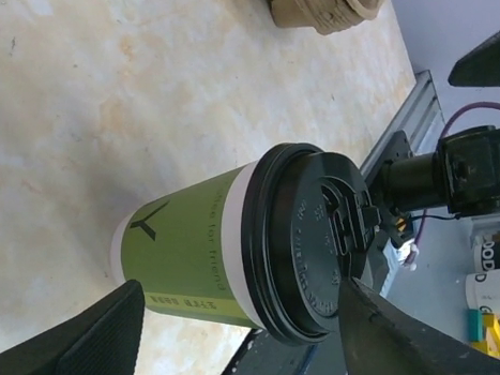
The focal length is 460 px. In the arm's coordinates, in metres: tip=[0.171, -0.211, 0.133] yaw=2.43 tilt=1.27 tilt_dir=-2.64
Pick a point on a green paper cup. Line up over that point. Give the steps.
Green paper cup: at (218, 245)
Where the gripper would land: (55, 307)
Error right in the picture ≈ 0.020 m
Error up in the picture ≈ 0.021 m
Picture right, in the arm's axes = (cos(yaw), sin(yaw)) = (cos(2.43), sin(2.43)) = (-0.757, 0.653)
Picture up, in the arm's axes = (-sin(yaw), cos(yaw)) = (-0.653, -0.757)
Move = error right * picture right + error up * picture up = 0.020 * (-0.757, 0.653) + 0.021 * (-0.653, -0.757) = (-0.029, -0.003) m
Goal = tip + move = (0.171, -0.211) + (-0.029, -0.003) = (0.142, -0.214) m
Distance to move = sqrt((-0.029)^2 + (-0.003)^2) = 0.029 m
Already lined up (within 0.02 m)? 0.029 >= 0.02, so no
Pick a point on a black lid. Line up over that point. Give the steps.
Black lid: at (307, 183)
Where the gripper would land: (55, 307)
Error right in the picture ≈ 0.040 m
Error up in the picture ≈ 0.046 m
Picture right, in the arm's axes = (cos(yaw), sin(yaw)) = (cos(2.43), sin(2.43)) = (-0.757, 0.653)
Picture up, in the arm's axes = (-sin(yaw), cos(yaw)) = (-0.653, -0.757)
Move = error right * picture right + error up * picture up = 0.040 * (-0.757, 0.653) + 0.046 * (-0.653, -0.757) = (-0.060, -0.009) m
Goal = tip + move = (0.171, -0.211) + (-0.060, -0.009) = (0.111, -0.220) m
Distance to move = sqrt((-0.060)^2 + (-0.009)^2) = 0.061 m
Already lined up (within 0.02 m)? 0.061 >= 0.02, so no
